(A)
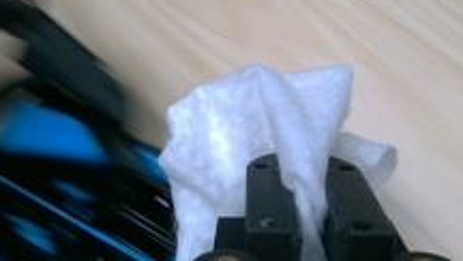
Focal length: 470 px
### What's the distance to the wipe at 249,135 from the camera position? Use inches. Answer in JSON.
{"value_in": 3.5}

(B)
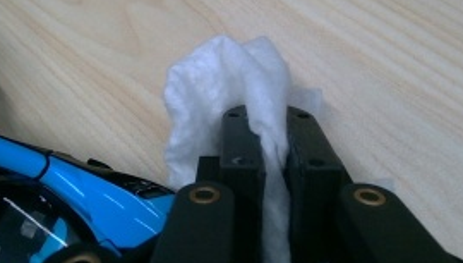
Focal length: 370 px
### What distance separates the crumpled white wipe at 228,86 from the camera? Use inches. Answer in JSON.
{"value_in": 3.5}

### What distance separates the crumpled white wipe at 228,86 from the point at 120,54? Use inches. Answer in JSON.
{"value_in": 2.8}

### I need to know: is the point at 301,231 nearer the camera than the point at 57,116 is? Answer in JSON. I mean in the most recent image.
{"value": true}

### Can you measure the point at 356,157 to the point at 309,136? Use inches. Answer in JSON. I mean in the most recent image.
{"value_in": 1.5}

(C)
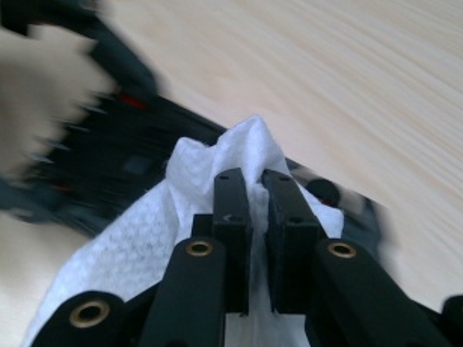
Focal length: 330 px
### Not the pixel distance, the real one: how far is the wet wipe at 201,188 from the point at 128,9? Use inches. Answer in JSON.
{"value_in": 8.5}

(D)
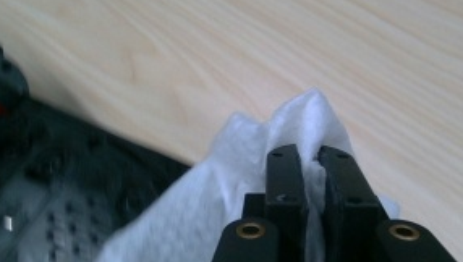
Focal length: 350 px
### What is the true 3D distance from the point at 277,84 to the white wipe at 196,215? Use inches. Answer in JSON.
{"value_in": 4.2}

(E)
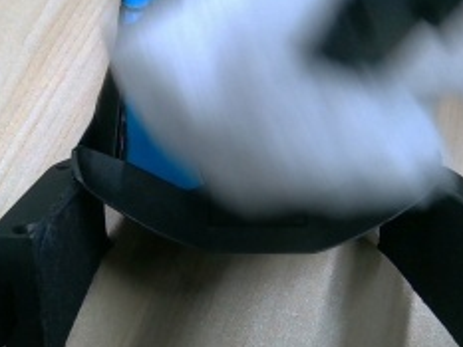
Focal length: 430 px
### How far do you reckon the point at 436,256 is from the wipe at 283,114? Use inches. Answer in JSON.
{"value_in": 1.7}

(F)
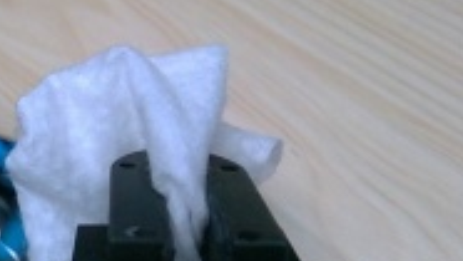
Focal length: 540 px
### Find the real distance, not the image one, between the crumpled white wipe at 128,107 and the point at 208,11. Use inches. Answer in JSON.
{"value_in": 4.4}

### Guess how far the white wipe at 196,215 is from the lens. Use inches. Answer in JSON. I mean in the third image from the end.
{"value_in": 3.5}

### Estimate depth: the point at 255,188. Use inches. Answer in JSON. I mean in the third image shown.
{"value_in": 3.7}

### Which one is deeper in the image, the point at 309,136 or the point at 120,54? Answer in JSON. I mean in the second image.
{"value": "point at 120,54"}

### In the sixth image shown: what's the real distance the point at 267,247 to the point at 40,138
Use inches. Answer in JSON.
{"value_in": 1.5}

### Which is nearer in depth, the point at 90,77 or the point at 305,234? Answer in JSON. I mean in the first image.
{"value": "point at 305,234"}

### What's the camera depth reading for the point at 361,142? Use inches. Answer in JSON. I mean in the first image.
{"value_in": 4.2}

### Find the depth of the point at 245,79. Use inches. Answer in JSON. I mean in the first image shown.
{"value_in": 3.5}

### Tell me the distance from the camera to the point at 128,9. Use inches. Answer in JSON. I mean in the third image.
{"value_in": 9.9}

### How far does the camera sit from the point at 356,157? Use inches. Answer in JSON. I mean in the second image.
{"value_in": 4.5}

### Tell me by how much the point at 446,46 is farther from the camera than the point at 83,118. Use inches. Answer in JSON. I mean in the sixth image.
{"value_in": 4.2}

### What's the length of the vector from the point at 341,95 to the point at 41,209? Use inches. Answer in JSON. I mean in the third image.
{"value_in": 6.9}

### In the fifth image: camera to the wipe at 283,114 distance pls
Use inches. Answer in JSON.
{"value_in": 2.0}

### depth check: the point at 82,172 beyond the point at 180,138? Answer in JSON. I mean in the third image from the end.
{"value": false}

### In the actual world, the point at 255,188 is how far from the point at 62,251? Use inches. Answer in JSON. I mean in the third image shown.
{"value_in": 3.8}

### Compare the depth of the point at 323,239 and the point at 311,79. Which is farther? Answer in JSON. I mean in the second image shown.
{"value": "point at 311,79"}

